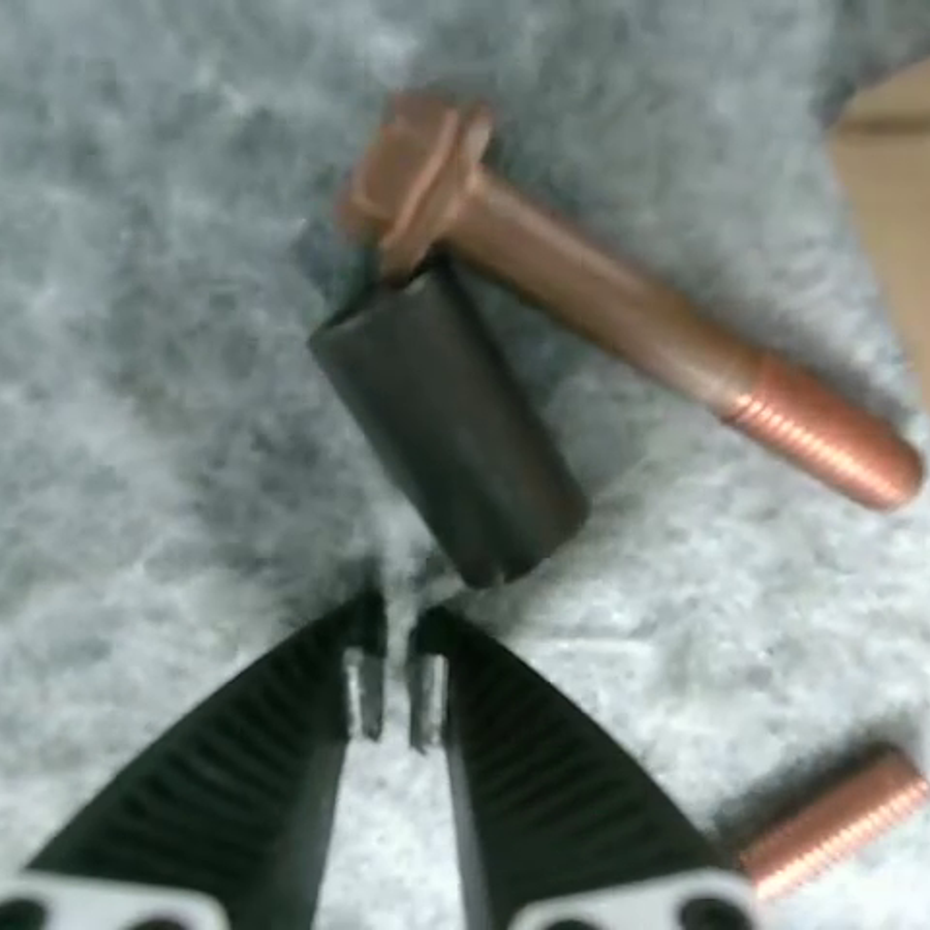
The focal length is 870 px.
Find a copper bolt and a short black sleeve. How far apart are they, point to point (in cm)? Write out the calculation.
Copper bolt: pixel (582, 293), depth ≈ 8.4 cm
Short black sleeve: pixel (450, 417), depth ≈ 8.8 cm
Difference in the image plane ≈ 1.7 cm
Depth difference = 8.8 − 8.4 = 0.4 cm
Straight-line distance = √(difference in the image plane² + depth difference²) = √(1.7² + 0.4²) = 1.7 cm
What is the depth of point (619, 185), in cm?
8.0
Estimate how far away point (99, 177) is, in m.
0.082
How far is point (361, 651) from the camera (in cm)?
10.1
